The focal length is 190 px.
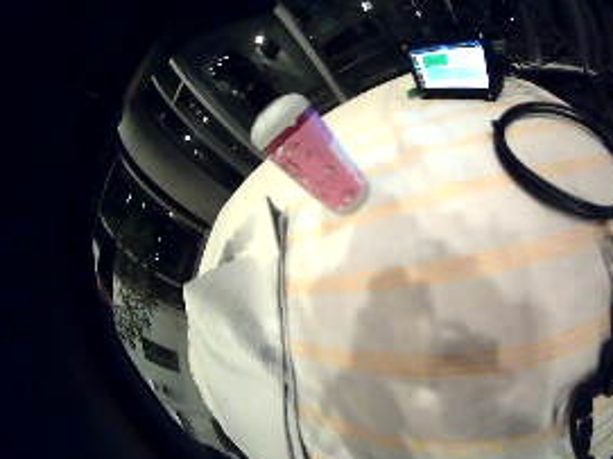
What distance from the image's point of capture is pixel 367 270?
0.15 m

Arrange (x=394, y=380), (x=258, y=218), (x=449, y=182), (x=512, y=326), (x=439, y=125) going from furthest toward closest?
1. (x=258, y=218)
2. (x=439, y=125)
3. (x=449, y=182)
4. (x=394, y=380)
5. (x=512, y=326)

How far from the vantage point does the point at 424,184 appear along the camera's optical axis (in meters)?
0.14

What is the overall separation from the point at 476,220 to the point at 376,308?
0.10m

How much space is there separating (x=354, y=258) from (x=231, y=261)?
235 mm

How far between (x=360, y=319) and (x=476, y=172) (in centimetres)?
16.2

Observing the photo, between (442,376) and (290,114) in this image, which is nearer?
(442,376)

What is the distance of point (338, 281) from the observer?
0.552 ft

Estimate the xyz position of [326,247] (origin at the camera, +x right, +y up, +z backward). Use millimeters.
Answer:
(21, -19, -199)

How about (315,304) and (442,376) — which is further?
(315,304)

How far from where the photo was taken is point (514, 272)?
0.198ft

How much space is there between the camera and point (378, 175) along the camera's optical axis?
189 mm

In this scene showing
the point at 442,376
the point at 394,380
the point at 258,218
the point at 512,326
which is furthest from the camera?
the point at 258,218

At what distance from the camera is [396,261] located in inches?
5.23

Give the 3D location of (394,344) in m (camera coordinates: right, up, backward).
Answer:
(0.054, -0.085, -0.106)

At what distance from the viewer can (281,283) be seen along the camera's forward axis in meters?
0.23

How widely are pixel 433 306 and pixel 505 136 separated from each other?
18.1 cm

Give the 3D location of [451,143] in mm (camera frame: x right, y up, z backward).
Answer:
(140, 91, -134)

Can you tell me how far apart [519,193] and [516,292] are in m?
0.08

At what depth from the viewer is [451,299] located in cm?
8.9

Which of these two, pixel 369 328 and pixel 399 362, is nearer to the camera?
pixel 399 362

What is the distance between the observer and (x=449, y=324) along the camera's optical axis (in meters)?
0.08

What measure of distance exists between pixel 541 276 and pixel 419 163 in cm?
15.4
